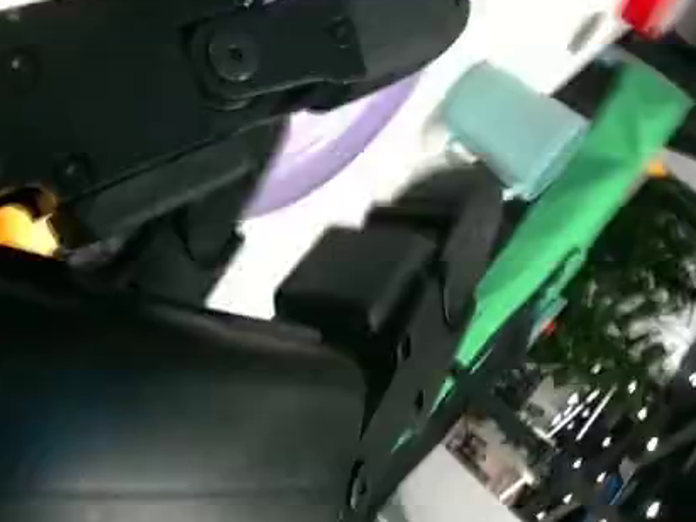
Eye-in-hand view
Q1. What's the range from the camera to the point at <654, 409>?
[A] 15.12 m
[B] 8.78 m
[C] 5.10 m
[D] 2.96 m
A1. [C] 5.10 m

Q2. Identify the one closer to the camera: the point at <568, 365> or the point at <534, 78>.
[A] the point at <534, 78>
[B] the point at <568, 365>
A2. [A] the point at <534, 78>

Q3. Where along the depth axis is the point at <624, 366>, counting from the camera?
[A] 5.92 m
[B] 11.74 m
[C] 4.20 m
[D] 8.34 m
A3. [C] 4.20 m

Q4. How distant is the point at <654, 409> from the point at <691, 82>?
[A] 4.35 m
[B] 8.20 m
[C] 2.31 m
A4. [A] 4.35 m

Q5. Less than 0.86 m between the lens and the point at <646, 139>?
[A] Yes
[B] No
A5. [B] No

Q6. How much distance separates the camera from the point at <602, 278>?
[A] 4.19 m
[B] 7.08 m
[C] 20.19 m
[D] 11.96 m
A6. [A] 4.19 m

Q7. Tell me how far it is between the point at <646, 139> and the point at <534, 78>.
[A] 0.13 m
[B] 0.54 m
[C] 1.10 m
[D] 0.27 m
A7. [B] 0.54 m

